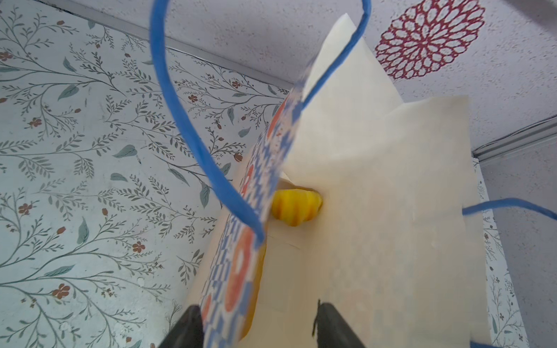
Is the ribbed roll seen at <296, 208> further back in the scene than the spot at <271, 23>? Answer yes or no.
no

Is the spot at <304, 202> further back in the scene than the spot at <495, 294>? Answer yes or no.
no

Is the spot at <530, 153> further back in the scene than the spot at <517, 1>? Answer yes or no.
yes

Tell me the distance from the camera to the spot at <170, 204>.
I'd say 13.5 inches.

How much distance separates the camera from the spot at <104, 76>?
The camera is 14.4 inches from the spot at <104, 76>.

